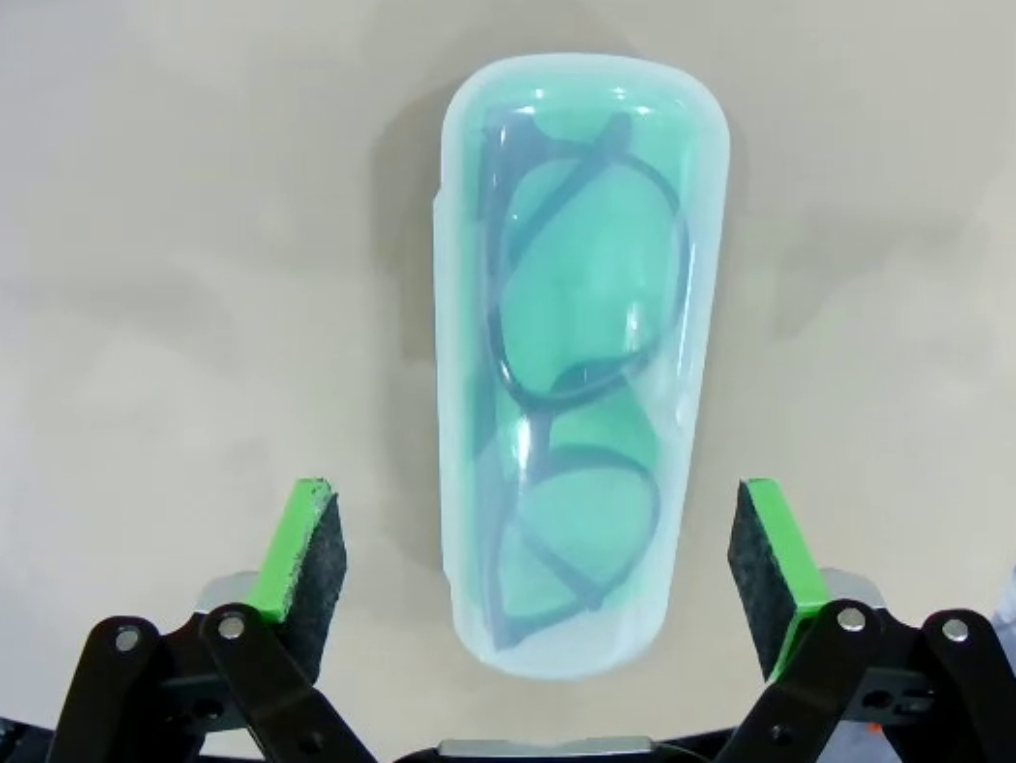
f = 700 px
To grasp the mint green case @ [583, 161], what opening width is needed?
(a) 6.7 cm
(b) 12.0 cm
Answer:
(a) 6.7 cm
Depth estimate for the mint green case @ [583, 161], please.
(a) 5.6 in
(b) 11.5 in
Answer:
(a) 5.6 in
